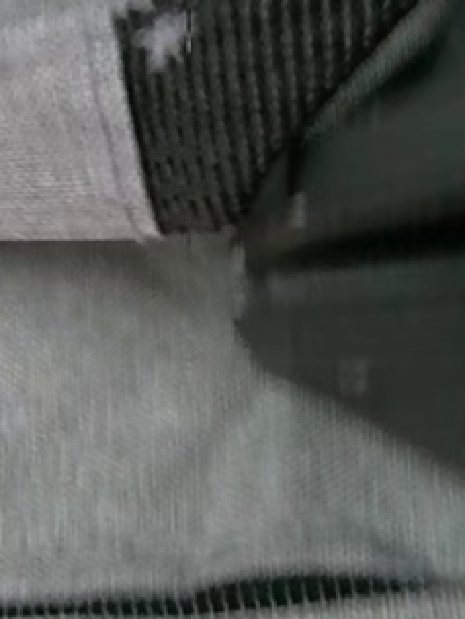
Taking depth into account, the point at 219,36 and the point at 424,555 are 5.2 centimetres apart.
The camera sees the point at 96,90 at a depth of 9.0 centimetres.
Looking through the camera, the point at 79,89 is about 9.1 centimetres away.
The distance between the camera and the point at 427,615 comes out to 8.5 centimetres.
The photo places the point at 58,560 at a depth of 10.3 centimetres.
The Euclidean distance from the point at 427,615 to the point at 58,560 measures 4.2 centimetres.
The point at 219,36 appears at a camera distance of 8.4 centimetres.
